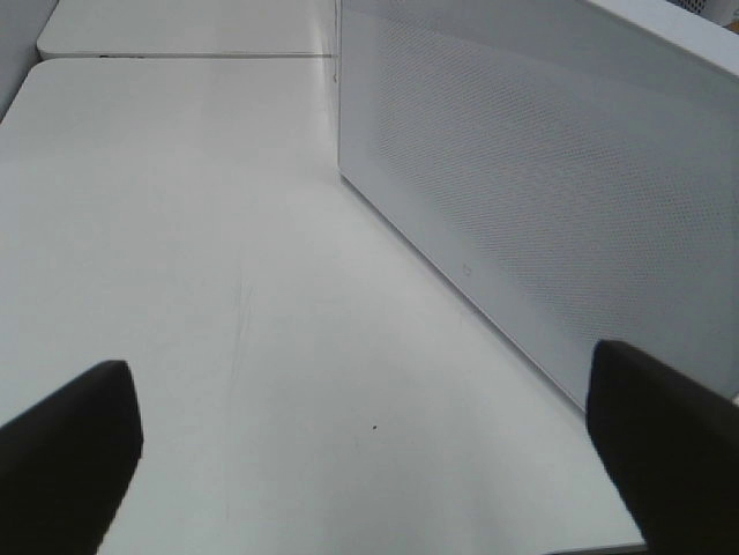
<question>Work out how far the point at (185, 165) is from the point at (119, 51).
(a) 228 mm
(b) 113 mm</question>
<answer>a</answer>
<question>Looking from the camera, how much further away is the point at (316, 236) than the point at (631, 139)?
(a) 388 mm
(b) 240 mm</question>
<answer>b</answer>
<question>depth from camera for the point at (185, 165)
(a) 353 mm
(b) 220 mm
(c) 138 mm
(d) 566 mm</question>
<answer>d</answer>
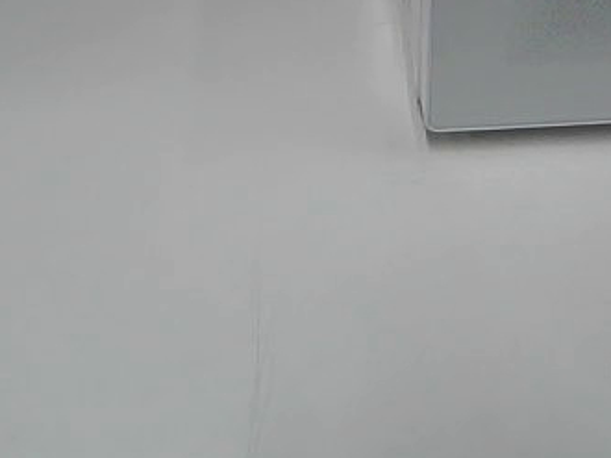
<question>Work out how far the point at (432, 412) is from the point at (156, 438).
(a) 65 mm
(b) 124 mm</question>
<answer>b</answer>
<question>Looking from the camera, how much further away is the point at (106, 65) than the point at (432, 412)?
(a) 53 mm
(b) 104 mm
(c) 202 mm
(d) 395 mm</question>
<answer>c</answer>
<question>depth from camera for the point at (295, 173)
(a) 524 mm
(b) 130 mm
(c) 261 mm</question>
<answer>a</answer>
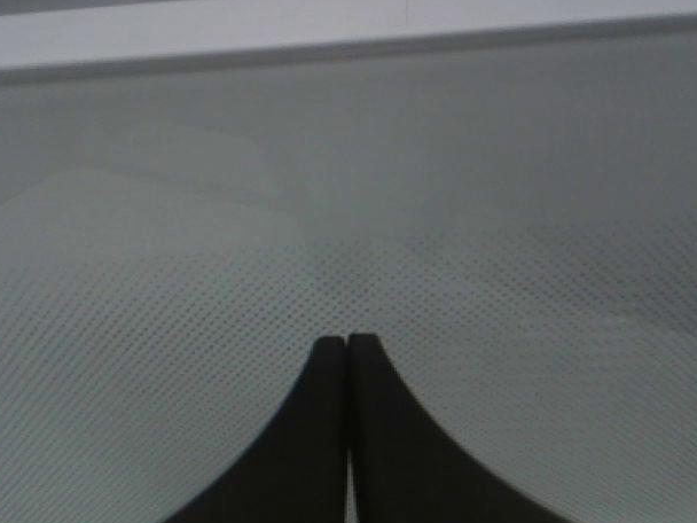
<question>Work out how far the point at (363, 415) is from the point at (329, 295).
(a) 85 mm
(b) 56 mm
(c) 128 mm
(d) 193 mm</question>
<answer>c</answer>
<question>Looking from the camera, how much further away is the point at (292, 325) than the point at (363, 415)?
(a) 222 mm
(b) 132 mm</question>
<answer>b</answer>
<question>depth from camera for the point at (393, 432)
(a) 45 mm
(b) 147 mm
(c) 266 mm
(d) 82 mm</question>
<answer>d</answer>
